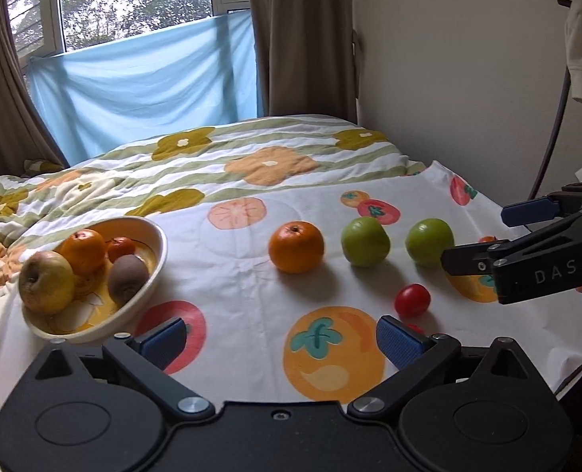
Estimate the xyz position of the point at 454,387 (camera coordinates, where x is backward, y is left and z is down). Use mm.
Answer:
(-61, -43, 38)

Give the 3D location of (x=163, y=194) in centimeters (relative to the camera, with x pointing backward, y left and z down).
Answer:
(-81.6, 37.4, -12.6)

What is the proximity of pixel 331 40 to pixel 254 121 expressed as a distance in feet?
2.041

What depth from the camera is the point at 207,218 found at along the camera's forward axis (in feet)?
1.310

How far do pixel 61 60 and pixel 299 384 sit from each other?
1820 mm

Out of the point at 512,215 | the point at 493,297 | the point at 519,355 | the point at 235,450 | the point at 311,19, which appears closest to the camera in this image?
the point at 235,450

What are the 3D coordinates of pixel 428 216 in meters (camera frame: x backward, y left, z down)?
(-0.386, -0.193, -0.029)

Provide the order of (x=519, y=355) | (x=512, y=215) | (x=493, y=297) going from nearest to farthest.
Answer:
(x=519, y=355) < (x=512, y=215) < (x=493, y=297)

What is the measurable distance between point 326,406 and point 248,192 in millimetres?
760

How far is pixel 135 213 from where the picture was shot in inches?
30.60

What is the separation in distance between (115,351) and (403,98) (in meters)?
1.324

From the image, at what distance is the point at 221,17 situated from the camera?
122.3 centimetres

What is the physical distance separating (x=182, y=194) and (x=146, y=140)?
0.619 meters

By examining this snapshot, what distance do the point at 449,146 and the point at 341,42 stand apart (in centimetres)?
81.4

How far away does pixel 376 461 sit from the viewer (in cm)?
4.2

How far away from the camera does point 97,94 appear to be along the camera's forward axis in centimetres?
122.4

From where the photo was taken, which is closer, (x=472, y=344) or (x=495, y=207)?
(x=472, y=344)

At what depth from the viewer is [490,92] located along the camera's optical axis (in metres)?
0.681

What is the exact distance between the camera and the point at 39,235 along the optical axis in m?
0.736

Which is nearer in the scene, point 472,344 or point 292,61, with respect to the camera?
point 472,344

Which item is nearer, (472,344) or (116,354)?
(116,354)

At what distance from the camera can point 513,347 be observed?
0.077 meters

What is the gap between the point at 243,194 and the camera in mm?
789
